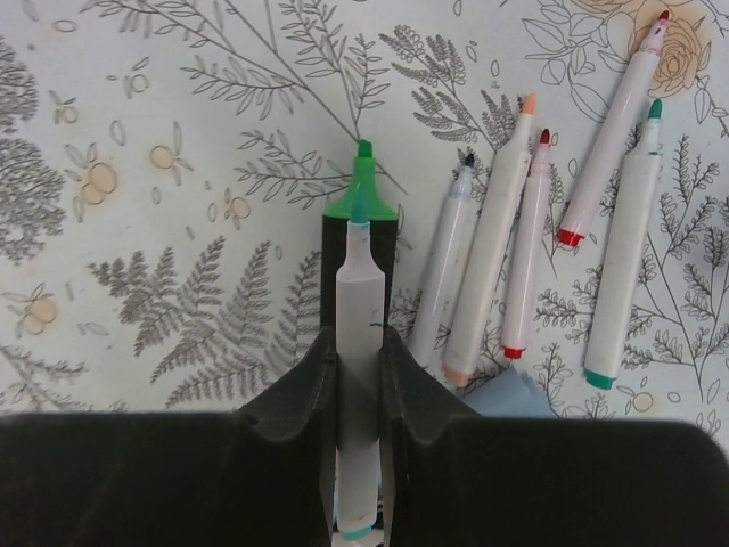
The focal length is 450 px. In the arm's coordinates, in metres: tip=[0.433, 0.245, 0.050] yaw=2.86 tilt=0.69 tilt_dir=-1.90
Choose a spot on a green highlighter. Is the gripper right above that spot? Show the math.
Green highlighter: pixel (383, 219)
Going straight down, the gripper lands at: (360, 336)
Error right in the image: about 0.008 m
Error up in the image: about 0.038 m
Image right, in the arm's axes = (cos(yaw), sin(yaw)) = (cos(2.86), sin(2.86)) = (-0.961, 0.278)
Image up, in the arm's axes = (-sin(yaw), cos(yaw)) = (-0.278, -0.961)
Move = error right * image right + error up * image up = 0.008 * (-0.961, 0.278) + 0.038 * (-0.278, -0.961) = (-0.018, -0.034) m
Target = tip + move = (0.433, 0.245) + (-0.018, -0.034) = (0.415, 0.211) m
Length of the move = sqrt((-0.018)^2 + (-0.034)^2) = 0.038 m
Lined up (within 0.02 m)? 0.038 >= 0.02, so no
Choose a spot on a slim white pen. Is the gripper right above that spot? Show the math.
Slim white pen: pixel (509, 165)
Going straight down, the gripper lands at: (360, 336)
Error right in the image: about 0.054 m
Error up in the image: about 0.056 m
Image right, in the arm's axes = (cos(yaw), sin(yaw)) = (cos(2.86), sin(2.86)) = (-0.961, 0.278)
Image up, in the arm's axes = (-sin(yaw), cos(yaw)) = (-0.278, -0.961)
Move = error right * image right + error up * image up = 0.054 * (-0.961, 0.278) + 0.056 * (-0.278, -0.961) = (-0.067, -0.039) m
Target = tip + move = (0.433, 0.245) + (-0.067, -0.039) = (0.366, 0.206) m
Length of the move = sqrt((-0.067)^2 + (-0.039)^2) = 0.078 m
Lined up (within 0.02 m)? 0.078 >= 0.02, so no
